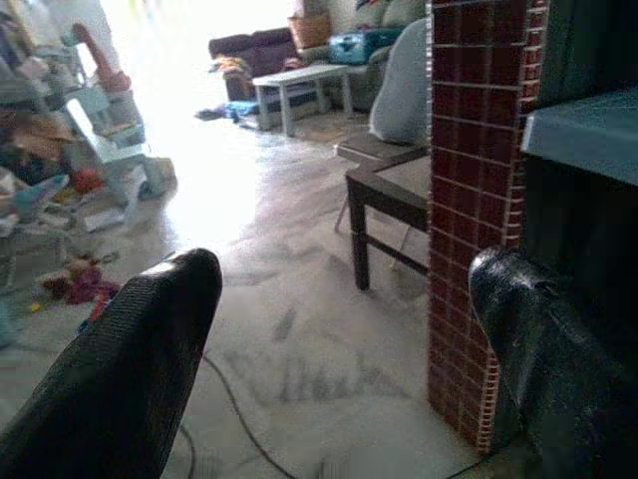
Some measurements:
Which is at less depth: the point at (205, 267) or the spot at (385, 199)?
point at (205, 267)
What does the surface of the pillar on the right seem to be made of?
It seems to be covered in small, glossy dark red tiles with pale grout lines.
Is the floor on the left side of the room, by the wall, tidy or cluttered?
Cluttered
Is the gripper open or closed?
Open
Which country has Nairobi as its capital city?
Nairobi is the capital city of Kenya.
